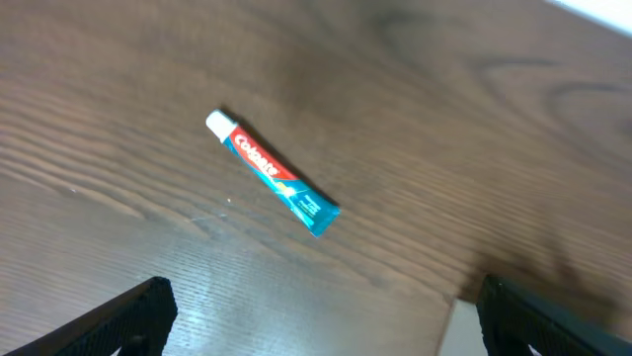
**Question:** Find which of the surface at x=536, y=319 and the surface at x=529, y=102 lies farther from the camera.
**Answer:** The surface at x=529, y=102.

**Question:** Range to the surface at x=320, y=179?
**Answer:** 31.1 centimetres.

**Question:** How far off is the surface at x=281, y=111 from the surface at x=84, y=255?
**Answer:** 22.0 centimetres.

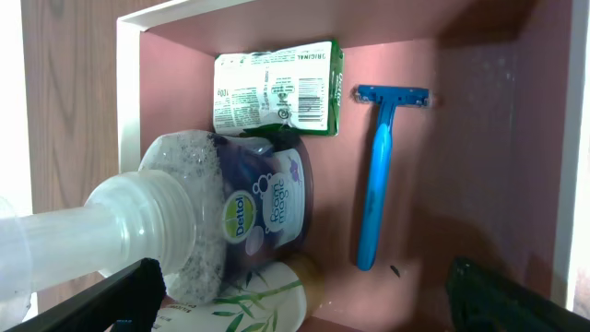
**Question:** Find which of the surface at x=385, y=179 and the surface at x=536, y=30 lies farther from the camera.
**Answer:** The surface at x=385, y=179.

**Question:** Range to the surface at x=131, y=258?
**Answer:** 10.2 centimetres.

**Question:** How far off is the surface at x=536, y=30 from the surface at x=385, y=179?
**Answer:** 9.7 centimetres.

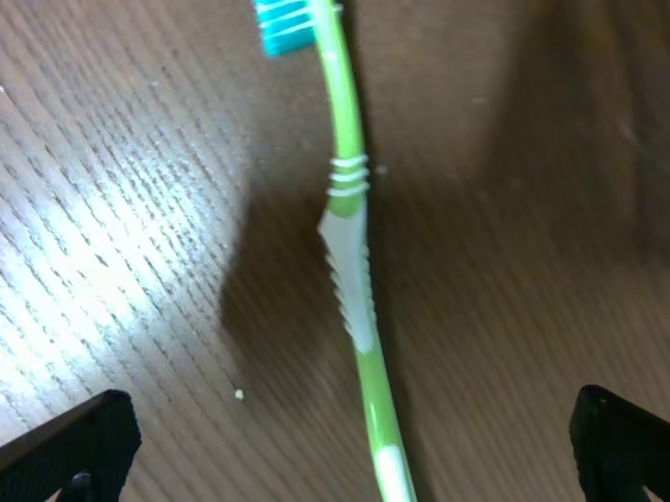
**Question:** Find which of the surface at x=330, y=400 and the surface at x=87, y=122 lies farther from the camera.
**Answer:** The surface at x=330, y=400.

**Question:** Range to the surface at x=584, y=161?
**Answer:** 11.9 centimetres.

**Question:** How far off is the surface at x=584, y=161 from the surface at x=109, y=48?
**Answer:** 12.3 centimetres.

